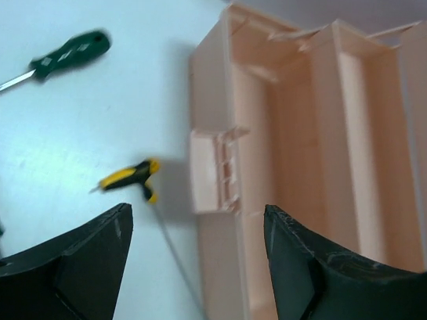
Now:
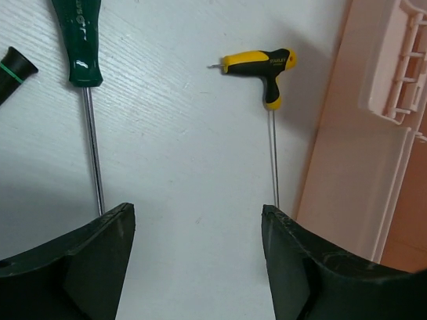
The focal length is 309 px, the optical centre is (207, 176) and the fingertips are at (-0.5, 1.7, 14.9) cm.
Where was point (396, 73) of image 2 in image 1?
[218, 177]
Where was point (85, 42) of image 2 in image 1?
out of view
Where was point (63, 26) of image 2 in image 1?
out of view
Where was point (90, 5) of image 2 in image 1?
out of view
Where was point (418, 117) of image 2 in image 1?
[242, 201]
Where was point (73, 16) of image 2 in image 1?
out of view
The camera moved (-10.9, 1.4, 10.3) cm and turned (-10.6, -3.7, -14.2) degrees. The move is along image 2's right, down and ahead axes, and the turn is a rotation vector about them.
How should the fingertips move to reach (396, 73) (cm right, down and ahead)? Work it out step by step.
Same point in image 1: (218, 177)
Lens distortion: small
Without the rotation = (218, 177) rotated by (10.6, 3.7, 14.2) degrees = (245, 125)
Shift in x = 245 - 396 = -151 px
Pixels from centre = 245 - 207 = 38 px
Depth = (focal length * move right - pixels from centre * move ahead) / shift = (309 * (-10.9) - 38 * 10.3) / (-151) = (-3368.1 - 391.4) / (-151) = -3759.5 / (-151) = 24.9 cm
Right of the camera ≈ 15.5 cm
Down from the camera ≈ -8.4 cm
Offset = (right, down, depth) - fingertips = (15.5, -8.4, 24.9) - (-0.5, 1.7, 14.9) = (16.0, -10.1, 10.0) cm
Between the fingers? no
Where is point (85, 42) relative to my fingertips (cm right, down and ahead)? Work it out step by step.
Same point in image 1: out of view, so can't triangulate
Depth by eye ≈ 19.7 cm
Right of the camera ≈ -7.9 cm
Down from the camera ≈ -8.7 cm
Offset = (right, down, depth) - fingertips = (-7.9, -8.7, 19.7) - (-0.5, 1.7, 14.9) = (-7.4, -10.4, 4.8) cm
Between the fingers? no
